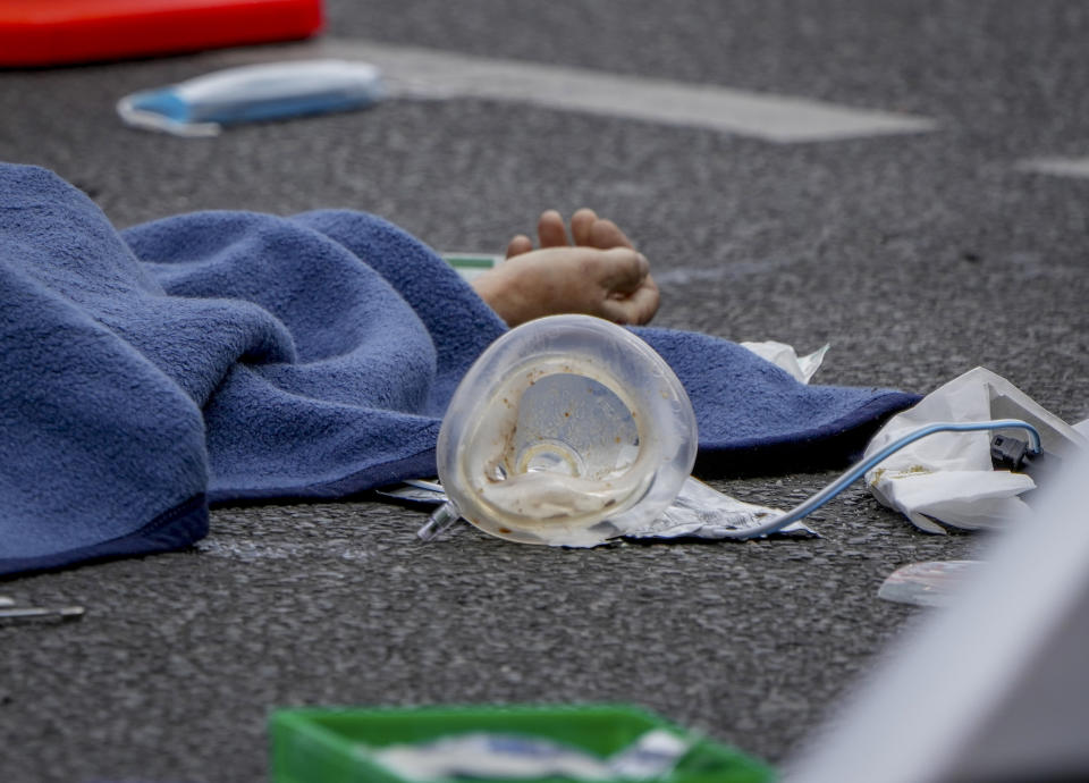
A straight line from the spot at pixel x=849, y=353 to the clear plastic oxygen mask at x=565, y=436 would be 0.354 meters long.
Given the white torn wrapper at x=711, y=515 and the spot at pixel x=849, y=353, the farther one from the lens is the spot at pixel x=849, y=353.
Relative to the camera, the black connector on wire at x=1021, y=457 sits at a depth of 1.189 meters.
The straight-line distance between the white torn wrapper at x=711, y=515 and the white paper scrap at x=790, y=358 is 0.240 meters.
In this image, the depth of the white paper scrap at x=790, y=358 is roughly 1.387 meters.
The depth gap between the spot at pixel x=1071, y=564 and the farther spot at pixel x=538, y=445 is 0.405 meters.
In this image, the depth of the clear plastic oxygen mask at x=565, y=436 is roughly 1.166 meters.
